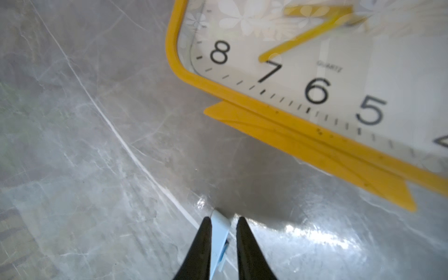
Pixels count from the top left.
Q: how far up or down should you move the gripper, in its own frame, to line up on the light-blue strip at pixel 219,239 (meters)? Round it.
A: It's 0.03 meters down.
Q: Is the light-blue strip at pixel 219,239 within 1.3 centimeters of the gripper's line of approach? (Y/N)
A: N
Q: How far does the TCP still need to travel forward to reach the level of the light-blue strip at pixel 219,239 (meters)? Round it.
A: Looks like 0.01 meters.
